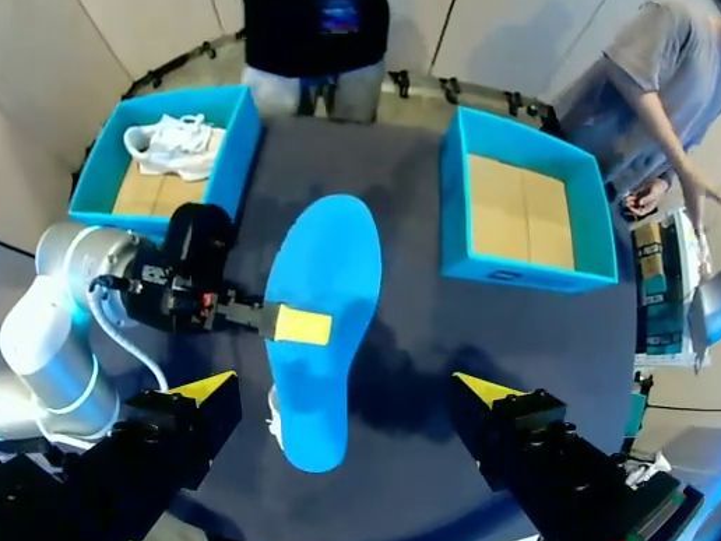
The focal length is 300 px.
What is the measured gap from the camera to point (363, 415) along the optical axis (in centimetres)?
48.5

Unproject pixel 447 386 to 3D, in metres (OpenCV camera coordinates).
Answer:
(0.166, 0.217, 0.506)

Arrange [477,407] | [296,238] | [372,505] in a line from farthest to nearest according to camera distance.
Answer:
[372,505], [296,238], [477,407]

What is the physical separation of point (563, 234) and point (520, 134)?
0.26 meters

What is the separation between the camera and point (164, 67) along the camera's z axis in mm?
1528

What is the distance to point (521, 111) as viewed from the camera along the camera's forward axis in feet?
5.58

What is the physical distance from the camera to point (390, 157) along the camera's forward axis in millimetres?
597

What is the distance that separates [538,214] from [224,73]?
6.952 feet

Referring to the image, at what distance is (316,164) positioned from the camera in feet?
1.91

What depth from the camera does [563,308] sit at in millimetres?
554

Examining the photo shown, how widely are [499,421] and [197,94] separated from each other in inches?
26.49

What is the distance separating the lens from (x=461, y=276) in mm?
530

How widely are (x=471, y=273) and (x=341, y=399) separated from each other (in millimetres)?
360

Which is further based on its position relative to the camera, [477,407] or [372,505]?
[372,505]

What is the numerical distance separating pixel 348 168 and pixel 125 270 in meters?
0.47

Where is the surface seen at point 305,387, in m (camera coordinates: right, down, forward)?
(-0.043, 0.094, 0.219)

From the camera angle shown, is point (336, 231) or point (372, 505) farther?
point (372, 505)

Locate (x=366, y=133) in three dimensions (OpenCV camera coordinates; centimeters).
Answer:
(1.7, -30.5, 60.6)

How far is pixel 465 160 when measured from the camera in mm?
451

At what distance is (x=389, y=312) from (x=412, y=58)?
5.219 feet

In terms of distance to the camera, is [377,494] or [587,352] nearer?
[377,494]

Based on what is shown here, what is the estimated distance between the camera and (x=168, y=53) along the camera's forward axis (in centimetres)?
141.6

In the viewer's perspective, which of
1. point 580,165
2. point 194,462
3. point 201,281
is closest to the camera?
point 194,462
